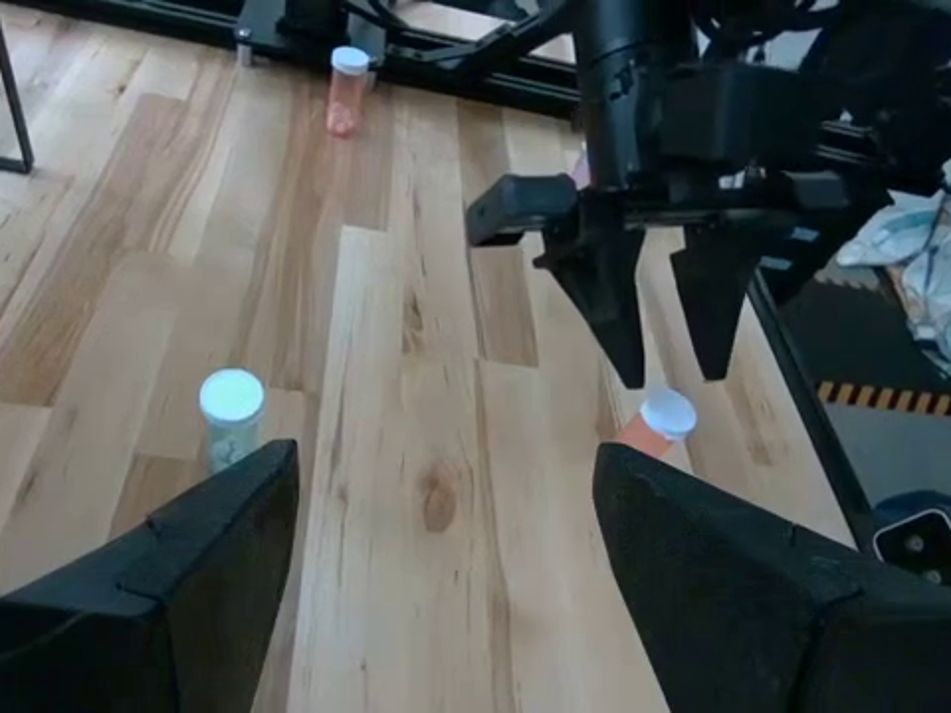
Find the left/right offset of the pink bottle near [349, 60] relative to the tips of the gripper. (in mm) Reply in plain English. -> Compared with the fingertips, the pink bottle near [349, 60] sits off to the side by 49mm to the left.
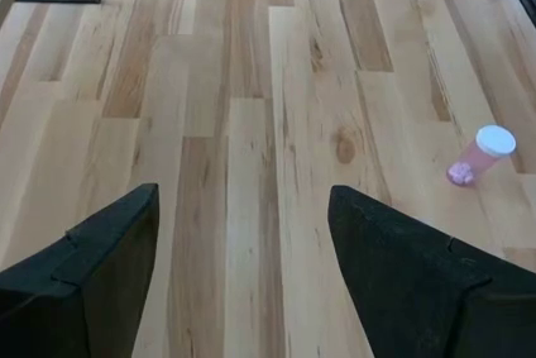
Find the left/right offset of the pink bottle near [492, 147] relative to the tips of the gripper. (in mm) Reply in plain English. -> Compared with the fingertips, the pink bottle near [492, 147] sits off to the side by 203mm to the right.
